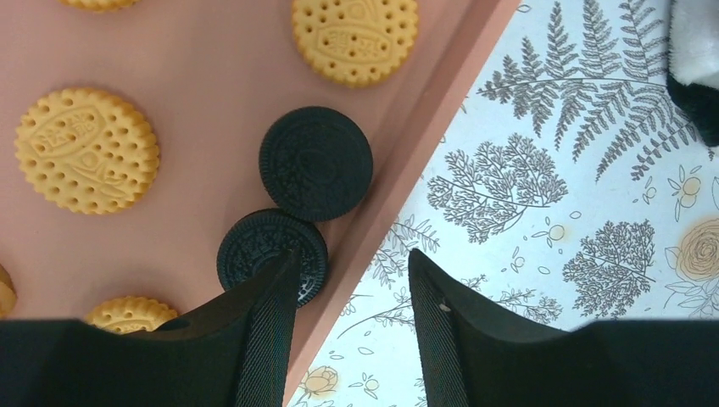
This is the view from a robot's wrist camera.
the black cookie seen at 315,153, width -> 4.6 centimeters
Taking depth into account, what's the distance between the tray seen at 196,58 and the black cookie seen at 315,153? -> 6.2 centimeters
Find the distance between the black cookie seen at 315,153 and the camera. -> 14.8 centimeters
